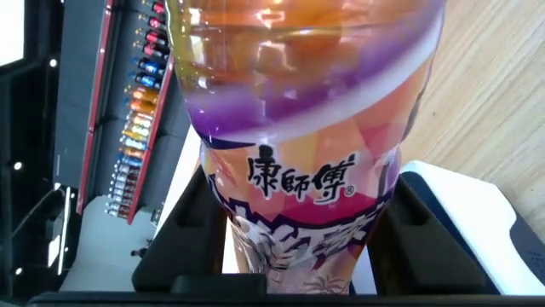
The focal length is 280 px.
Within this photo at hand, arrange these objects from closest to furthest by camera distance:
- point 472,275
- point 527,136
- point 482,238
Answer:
point 472,275, point 482,238, point 527,136

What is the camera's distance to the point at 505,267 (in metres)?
0.120

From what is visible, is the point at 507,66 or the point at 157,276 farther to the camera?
the point at 507,66

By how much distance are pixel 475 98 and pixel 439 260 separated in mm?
183

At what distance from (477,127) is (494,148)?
0.022 meters

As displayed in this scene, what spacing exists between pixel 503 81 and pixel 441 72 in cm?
5.6

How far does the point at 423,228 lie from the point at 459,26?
9.20 inches

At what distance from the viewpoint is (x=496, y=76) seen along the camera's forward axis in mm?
194

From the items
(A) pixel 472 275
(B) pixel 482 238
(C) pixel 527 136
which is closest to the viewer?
(A) pixel 472 275

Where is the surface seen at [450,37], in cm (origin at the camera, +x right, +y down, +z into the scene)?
(15.5, -9.9, 24.1)

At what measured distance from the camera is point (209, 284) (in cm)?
6.1

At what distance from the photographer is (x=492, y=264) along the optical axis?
11.9 centimetres

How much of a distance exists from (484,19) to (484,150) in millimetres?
109

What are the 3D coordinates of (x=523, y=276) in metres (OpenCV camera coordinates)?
(0.107, 0.053, 0.119)

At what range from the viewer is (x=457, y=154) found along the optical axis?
0.670 ft

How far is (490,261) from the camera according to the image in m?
0.120

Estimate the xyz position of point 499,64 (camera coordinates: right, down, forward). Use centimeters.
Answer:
(15.9, -6.2, 19.5)

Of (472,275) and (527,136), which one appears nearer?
(472,275)

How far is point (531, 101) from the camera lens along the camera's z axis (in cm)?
17.0

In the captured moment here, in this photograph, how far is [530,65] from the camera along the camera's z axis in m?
0.176

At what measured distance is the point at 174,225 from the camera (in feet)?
0.265

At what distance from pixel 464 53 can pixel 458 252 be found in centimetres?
21.4

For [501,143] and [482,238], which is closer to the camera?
[482,238]
